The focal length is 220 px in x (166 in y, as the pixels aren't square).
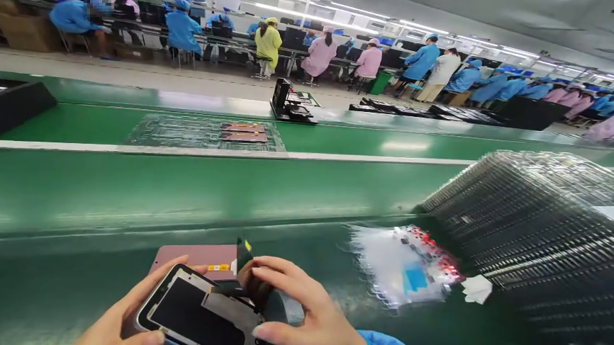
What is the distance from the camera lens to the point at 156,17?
2.964m

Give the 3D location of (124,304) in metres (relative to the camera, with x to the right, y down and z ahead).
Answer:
(-0.181, 0.172, 0.229)

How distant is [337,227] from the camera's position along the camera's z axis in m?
0.542

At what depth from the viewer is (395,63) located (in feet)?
15.867

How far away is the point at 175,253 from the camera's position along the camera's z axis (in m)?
0.395

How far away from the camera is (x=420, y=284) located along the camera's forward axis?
480 millimetres

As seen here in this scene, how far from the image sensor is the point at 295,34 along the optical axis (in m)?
3.697

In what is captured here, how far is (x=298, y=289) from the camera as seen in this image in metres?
0.255

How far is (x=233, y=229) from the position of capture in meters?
0.471

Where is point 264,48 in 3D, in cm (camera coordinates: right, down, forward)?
(-68.4, -263.9, 323.7)

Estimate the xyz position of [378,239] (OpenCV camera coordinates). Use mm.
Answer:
(154, 194, 535)

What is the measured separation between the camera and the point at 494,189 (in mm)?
528

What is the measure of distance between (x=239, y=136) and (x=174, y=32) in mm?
3494
